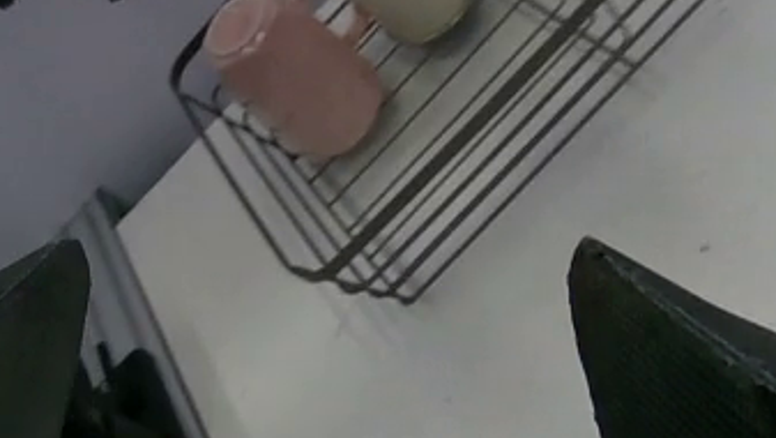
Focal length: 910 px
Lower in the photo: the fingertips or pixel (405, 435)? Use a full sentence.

In the photo, pixel (405, 435) appears lower than the fingertips.

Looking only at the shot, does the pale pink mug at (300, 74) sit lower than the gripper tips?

No.

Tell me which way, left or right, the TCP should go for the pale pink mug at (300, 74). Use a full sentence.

To line up with the pale pink mug at (300, 74), the gripper must shift left.

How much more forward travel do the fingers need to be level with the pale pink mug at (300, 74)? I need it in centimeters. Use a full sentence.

In the pointing direction, the distance still to close between the jaws and the pale pink mug at (300, 74) is 31.5 centimeters.

